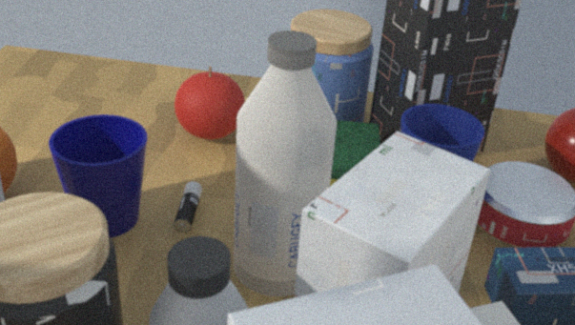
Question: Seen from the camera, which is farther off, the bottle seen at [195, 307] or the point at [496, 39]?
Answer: the point at [496, 39]

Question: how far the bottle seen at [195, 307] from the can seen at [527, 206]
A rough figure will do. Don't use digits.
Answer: thirteen inches

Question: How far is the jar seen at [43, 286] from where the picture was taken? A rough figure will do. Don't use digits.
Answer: twelve inches

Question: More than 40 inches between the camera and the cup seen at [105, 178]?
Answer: no

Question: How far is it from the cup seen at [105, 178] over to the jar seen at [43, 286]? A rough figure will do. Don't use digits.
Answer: eight inches

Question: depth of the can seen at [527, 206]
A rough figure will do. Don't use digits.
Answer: twenty-two inches

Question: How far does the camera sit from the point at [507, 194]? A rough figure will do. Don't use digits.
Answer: twenty-two inches

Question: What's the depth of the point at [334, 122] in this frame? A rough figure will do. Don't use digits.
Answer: eighteen inches

